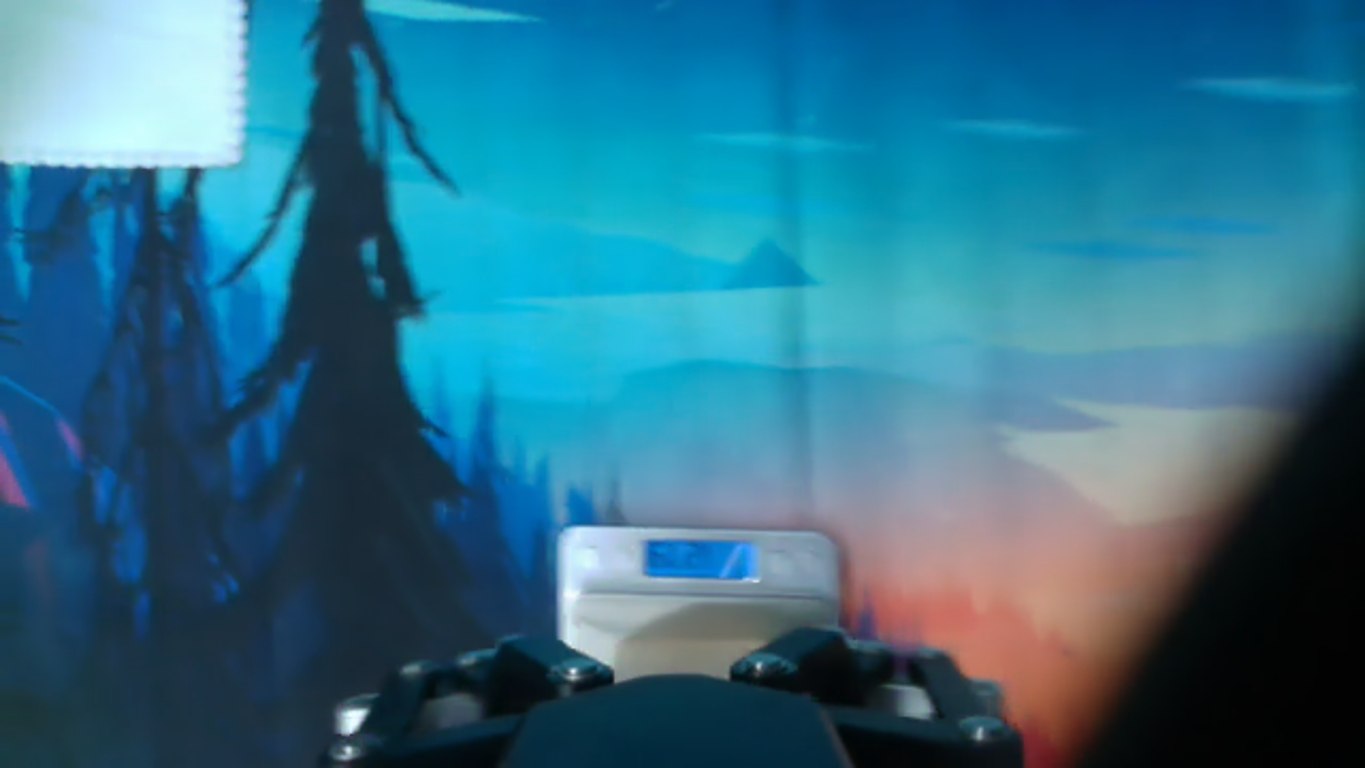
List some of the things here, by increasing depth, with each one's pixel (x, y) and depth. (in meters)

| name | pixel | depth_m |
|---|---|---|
| white digital scale | [634, 600] | 0.375 |
| white scalloped cloth | [156, 84] | 0.386 |

